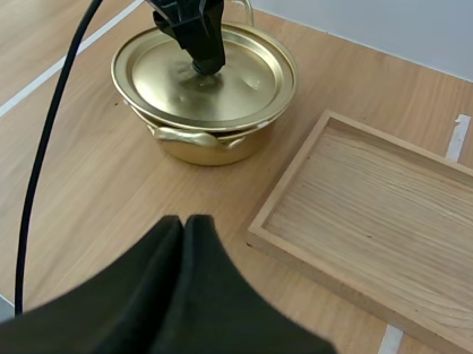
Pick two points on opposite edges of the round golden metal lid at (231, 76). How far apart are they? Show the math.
Real span ≈ 16.7 cm
Endpoints: (115, 84), (296, 73)
Apparent span = √((296 - 115)² + (84 - 73)²) = 181 px
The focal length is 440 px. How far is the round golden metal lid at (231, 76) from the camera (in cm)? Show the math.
Depth = focal length · real span / apparent span = 440 · 16.7 / 181 = 40.6 cm
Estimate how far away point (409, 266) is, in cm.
35.7
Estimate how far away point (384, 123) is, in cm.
47.0
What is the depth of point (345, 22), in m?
0.552
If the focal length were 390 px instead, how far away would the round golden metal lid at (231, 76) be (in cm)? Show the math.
Depth = focal length · real span / apparent span = 390 · 16.7 / 181 = 36.0 cm
